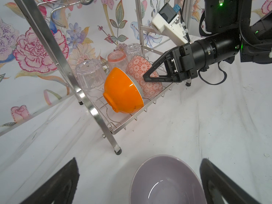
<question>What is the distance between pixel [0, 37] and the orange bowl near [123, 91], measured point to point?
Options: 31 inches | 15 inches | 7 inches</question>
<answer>15 inches</answer>
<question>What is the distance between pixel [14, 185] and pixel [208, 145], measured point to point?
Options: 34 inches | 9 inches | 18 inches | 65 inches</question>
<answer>18 inches</answer>
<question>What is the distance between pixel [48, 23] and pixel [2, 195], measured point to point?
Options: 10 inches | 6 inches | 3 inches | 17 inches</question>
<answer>17 inches</answer>
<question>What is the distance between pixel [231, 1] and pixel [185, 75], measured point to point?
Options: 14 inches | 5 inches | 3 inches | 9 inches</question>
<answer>5 inches</answer>
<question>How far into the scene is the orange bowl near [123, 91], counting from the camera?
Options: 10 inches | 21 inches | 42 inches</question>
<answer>10 inches</answer>
